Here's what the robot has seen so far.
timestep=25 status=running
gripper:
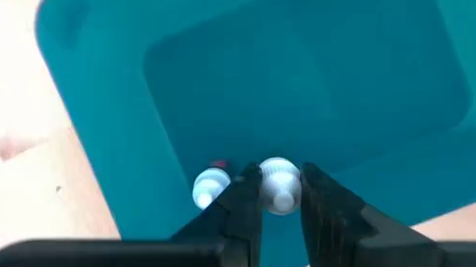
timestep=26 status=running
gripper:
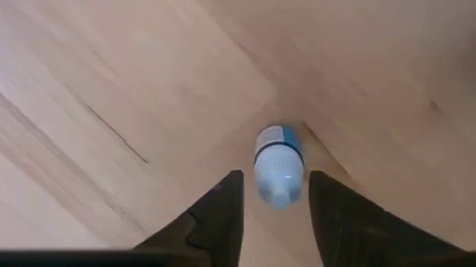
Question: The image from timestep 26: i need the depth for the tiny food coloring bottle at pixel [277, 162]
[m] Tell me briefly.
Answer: Approximately 0.102 m.

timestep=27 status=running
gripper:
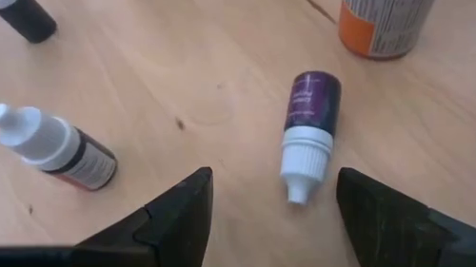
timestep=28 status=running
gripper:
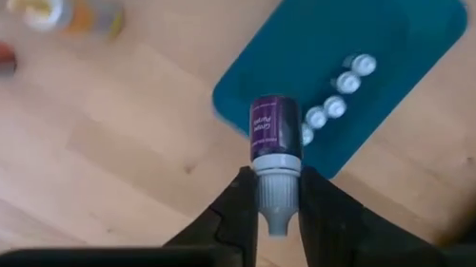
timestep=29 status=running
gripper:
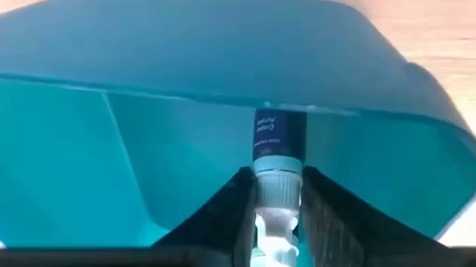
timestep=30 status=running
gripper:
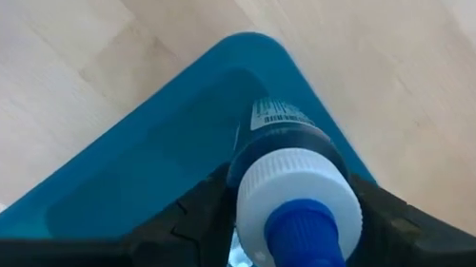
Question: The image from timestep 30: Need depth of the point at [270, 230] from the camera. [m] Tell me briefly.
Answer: It's 0.067 m away.

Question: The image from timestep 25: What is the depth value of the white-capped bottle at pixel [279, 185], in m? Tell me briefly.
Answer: About 0.101 m.

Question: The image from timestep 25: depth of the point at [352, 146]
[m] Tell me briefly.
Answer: The depth is 0.167 m.

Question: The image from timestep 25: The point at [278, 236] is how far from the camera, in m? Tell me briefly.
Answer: The depth is 0.150 m.

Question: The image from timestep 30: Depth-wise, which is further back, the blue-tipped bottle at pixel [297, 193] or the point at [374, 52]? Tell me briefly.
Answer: The point at [374, 52].

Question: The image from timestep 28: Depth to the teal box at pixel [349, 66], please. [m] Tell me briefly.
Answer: 0.287 m from the camera.

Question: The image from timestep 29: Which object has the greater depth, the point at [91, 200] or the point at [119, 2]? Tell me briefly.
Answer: Looks like the point at [91, 200].

